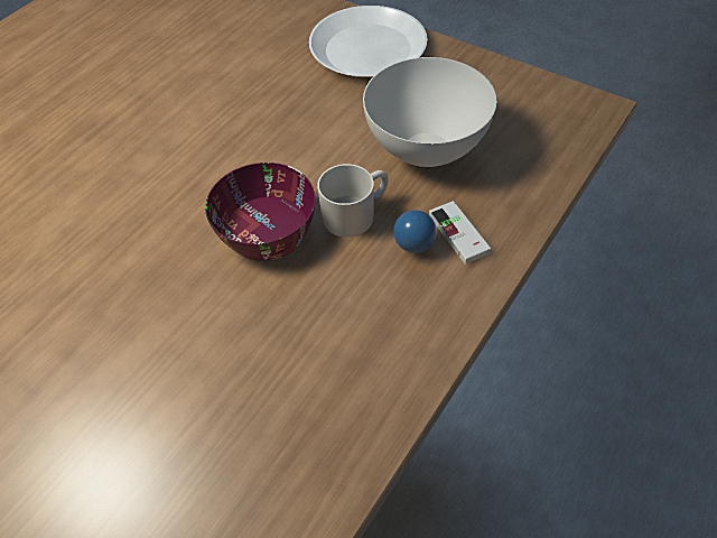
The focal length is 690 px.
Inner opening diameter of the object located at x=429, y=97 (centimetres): 18
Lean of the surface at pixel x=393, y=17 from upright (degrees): 50
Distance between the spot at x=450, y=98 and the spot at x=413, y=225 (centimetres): 27
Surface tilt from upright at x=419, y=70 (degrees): 12
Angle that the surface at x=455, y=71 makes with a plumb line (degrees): 9
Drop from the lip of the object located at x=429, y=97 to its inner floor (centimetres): 10
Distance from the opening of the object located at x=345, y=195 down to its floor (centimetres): 6
